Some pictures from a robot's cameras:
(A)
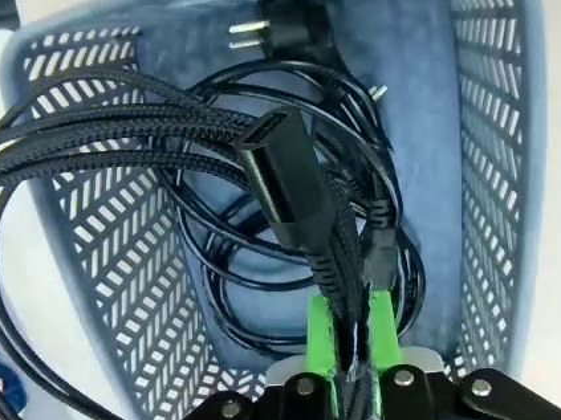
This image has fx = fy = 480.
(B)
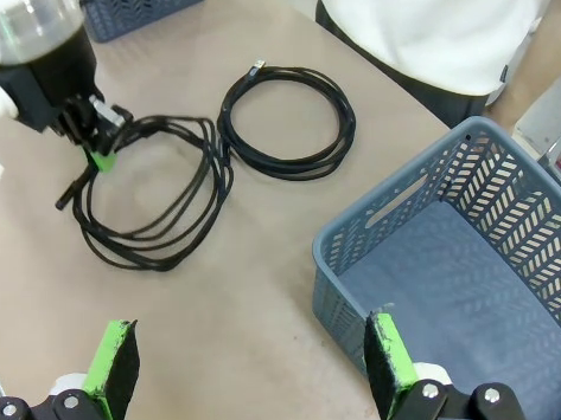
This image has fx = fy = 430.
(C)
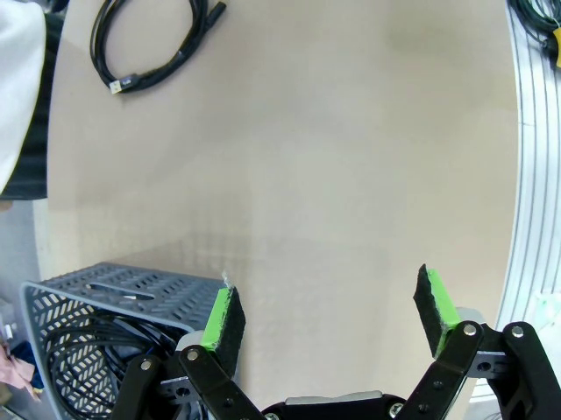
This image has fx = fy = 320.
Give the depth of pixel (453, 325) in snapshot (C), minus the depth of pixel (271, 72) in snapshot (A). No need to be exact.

-188 mm.

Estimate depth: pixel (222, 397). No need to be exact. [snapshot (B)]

Approximately 357 mm.

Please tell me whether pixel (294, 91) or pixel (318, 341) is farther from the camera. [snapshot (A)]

Pixel (294, 91).

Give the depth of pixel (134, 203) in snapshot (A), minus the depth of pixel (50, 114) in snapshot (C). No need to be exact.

-58 mm.

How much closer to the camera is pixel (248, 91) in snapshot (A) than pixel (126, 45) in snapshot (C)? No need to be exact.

63 mm.

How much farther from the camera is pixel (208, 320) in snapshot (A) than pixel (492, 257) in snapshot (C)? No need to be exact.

77 mm.

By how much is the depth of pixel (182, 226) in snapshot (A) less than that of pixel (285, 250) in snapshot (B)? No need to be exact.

104 mm.

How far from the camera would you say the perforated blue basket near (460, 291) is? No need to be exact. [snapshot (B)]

Approximately 411 mm.

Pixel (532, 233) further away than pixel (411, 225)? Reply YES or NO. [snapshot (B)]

NO.

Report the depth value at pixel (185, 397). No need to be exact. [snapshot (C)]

Approximately 88 mm.

